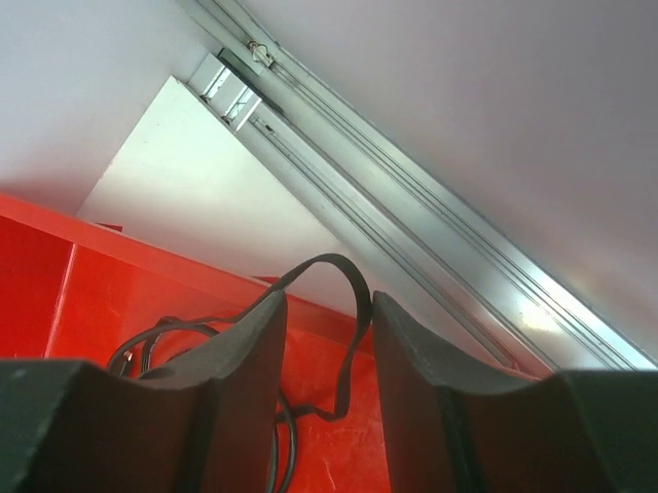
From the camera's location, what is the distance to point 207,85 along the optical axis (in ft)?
1.021

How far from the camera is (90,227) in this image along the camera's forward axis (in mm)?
219

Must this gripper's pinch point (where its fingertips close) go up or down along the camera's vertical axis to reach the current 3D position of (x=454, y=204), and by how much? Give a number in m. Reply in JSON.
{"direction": "up", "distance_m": 0.044}

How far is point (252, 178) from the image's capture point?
27.2cm

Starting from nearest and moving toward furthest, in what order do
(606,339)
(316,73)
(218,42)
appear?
1. (606,339)
2. (316,73)
3. (218,42)

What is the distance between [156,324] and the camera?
0.298 m

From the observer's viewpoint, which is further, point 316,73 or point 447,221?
point 316,73

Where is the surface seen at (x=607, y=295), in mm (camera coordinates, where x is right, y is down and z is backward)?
(128, 20, -184)

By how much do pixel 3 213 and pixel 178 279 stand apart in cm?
13.9

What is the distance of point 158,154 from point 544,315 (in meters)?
0.281

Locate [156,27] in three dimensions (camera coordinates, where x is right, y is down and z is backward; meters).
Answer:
(-0.132, -0.171, -0.302)

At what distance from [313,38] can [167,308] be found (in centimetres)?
21.2

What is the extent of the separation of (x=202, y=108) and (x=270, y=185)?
3.39 inches

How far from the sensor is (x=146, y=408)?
45 millimetres

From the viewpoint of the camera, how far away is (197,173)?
0.288 meters

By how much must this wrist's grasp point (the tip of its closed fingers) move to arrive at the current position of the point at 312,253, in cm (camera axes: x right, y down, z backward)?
(-1.0, -1.7, -10.1)

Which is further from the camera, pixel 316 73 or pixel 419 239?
pixel 316 73

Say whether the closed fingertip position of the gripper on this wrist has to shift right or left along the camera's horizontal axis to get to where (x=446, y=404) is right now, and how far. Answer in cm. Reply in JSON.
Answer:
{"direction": "right", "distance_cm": 1.7}

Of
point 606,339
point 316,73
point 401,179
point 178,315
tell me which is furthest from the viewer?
point 178,315

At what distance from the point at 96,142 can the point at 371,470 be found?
32.4 centimetres

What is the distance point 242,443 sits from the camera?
77mm

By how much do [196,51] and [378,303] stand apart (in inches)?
12.13

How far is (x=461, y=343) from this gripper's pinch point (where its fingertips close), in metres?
0.105

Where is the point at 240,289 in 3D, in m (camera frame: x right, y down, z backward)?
(-0.041, 0.017, -0.184)

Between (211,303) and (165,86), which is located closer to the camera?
(211,303)

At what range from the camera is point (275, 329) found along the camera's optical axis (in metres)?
0.117

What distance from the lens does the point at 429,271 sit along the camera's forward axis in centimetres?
22.8
